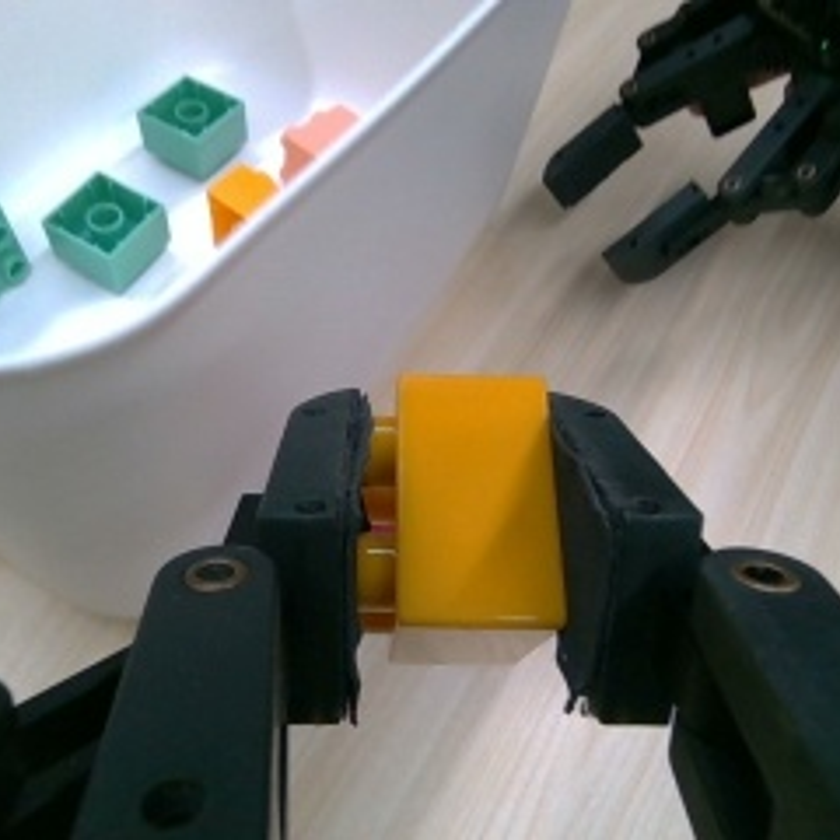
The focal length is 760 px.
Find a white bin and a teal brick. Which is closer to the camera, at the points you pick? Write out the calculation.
White bin: pixel (78, 439), depth ≈ 12.1 cm
Teal brick: pixel (110, 222), depth ≈ 28.5 cm
Depths: 12.1 < 28.5
Closer: white bin
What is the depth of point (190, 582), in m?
0.070
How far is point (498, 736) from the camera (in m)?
0.225
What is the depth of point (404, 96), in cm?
14.1
